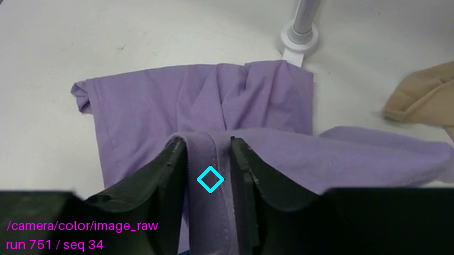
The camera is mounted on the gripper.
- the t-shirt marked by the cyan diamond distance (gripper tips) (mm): 21
